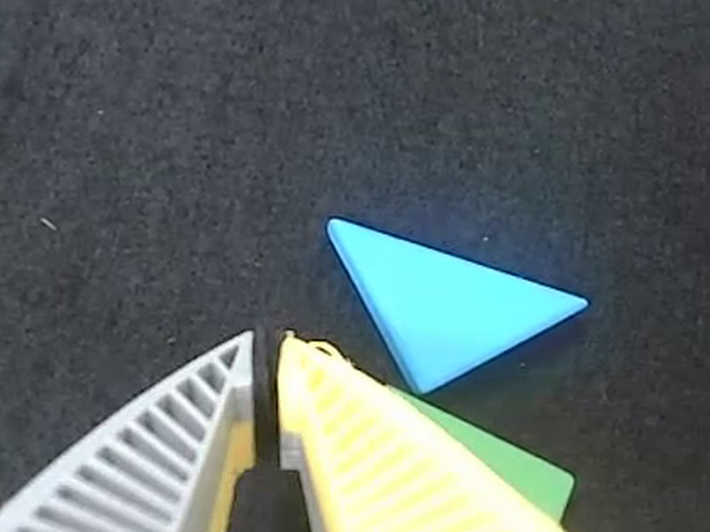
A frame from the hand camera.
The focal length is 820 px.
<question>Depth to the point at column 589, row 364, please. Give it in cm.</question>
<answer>15</answer>
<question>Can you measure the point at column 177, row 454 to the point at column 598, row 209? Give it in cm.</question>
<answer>9</answer>
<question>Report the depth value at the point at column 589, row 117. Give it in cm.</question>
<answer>16</answer>
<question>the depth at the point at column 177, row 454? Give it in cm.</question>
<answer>10</answer>
